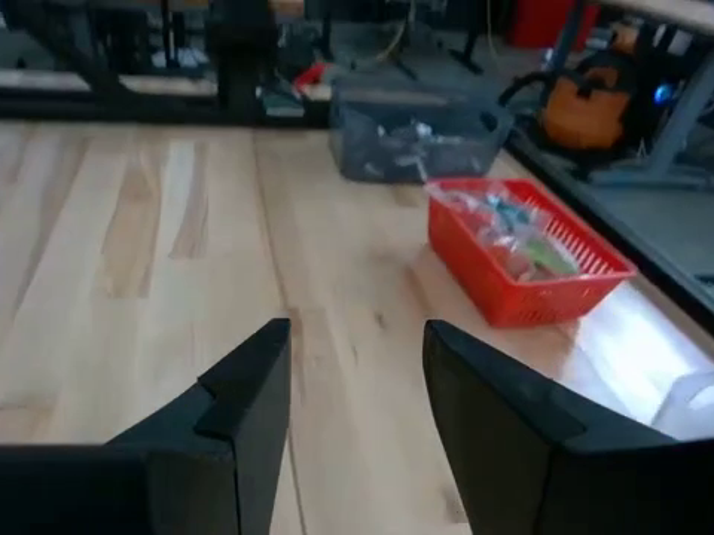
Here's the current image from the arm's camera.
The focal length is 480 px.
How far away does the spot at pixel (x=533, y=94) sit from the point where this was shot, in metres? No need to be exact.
3.62
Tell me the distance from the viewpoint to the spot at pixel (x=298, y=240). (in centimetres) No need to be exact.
44
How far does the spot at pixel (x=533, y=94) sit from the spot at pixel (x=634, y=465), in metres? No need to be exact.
4.00
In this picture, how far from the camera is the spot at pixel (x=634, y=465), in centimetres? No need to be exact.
5
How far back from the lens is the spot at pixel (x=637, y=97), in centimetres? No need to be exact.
292
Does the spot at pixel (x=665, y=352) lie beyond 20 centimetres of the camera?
yes
